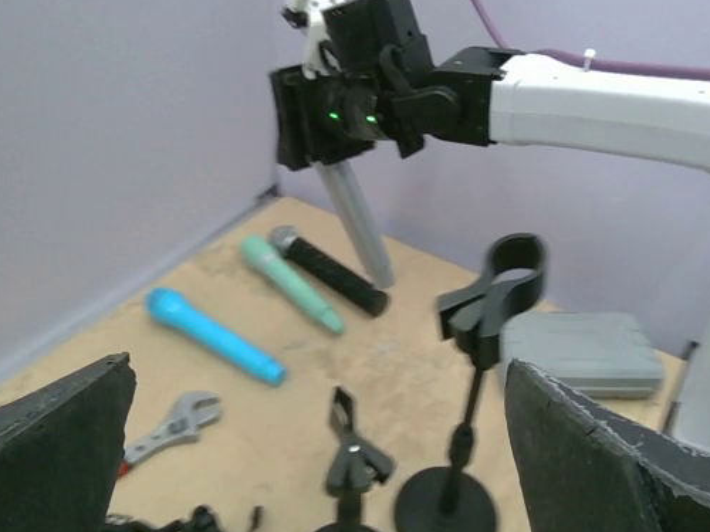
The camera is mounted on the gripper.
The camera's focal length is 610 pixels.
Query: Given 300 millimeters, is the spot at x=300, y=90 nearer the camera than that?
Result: no
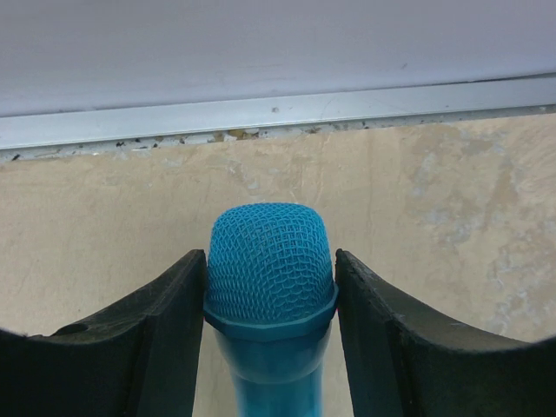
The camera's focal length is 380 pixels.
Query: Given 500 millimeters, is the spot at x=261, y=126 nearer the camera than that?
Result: yes
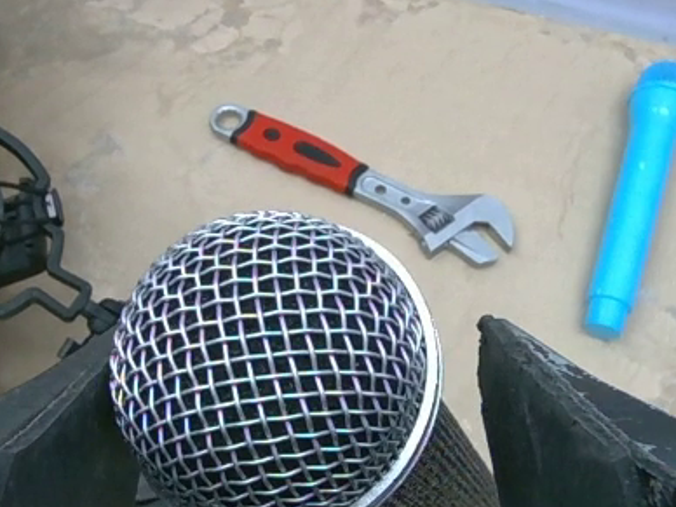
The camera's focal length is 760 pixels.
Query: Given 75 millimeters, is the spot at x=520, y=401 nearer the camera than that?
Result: no
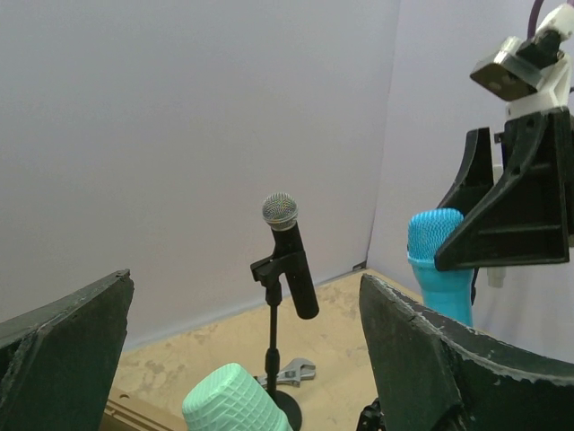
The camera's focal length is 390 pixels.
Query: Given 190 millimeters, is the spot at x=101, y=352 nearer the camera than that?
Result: yes
